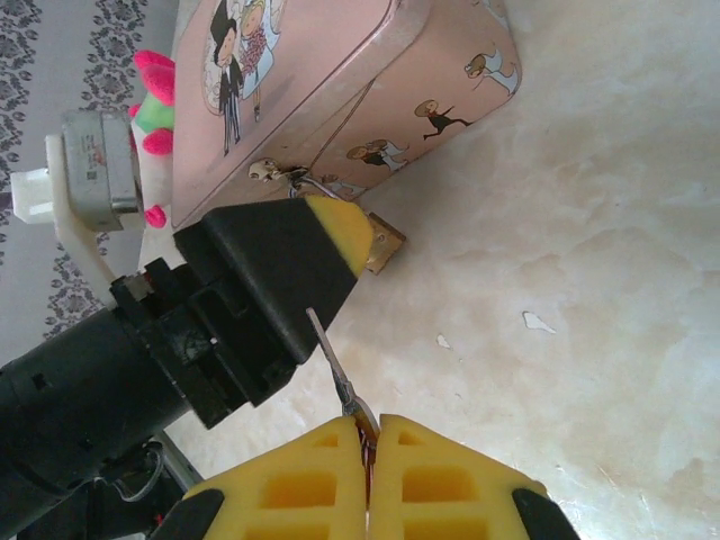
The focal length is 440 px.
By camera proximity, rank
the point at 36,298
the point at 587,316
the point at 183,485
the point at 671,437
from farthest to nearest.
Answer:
the point at 36,298, the point at 183,485, the point at 587,316, the point at 671,437

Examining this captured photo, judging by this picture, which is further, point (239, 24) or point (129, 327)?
point (239, 24)

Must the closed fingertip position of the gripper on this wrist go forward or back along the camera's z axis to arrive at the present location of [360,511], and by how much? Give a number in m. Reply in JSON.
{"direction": "back", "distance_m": 0.035}

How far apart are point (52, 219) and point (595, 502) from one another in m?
0.255

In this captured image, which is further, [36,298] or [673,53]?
[36,298]

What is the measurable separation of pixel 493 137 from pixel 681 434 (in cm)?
15.1

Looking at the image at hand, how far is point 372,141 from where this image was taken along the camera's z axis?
23.6 centimetres

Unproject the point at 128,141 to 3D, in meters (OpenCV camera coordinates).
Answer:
(-0.092, -0.053, 0.174)

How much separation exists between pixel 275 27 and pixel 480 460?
0.785 feet

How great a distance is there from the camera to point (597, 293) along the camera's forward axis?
0.178m

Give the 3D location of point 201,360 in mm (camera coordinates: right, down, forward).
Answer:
(-55, 30, 153)

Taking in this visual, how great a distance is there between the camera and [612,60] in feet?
0.604

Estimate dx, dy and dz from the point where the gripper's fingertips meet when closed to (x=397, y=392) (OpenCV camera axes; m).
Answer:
(0.021, 0.032, 0.161)

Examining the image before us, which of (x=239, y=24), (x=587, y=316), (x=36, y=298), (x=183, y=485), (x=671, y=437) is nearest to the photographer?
(x=671, y=437)

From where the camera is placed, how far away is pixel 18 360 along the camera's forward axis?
6.44 inches

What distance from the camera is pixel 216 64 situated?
29.5 centimetres

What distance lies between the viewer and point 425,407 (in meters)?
0.237

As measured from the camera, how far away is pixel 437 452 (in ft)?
0.244

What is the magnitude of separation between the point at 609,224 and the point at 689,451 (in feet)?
0.283

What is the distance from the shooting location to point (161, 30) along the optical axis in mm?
746

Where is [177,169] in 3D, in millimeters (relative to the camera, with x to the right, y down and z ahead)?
(-138, -80, 333)

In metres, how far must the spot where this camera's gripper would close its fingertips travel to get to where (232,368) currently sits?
0.071

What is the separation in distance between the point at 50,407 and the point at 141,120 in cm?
46.4

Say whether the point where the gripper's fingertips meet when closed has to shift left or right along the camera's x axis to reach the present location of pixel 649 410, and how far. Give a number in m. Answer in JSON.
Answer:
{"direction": "right", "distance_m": 0.105}

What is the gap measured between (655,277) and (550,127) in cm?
8.2

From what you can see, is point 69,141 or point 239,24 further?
point 239,24

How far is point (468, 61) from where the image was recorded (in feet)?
0.629
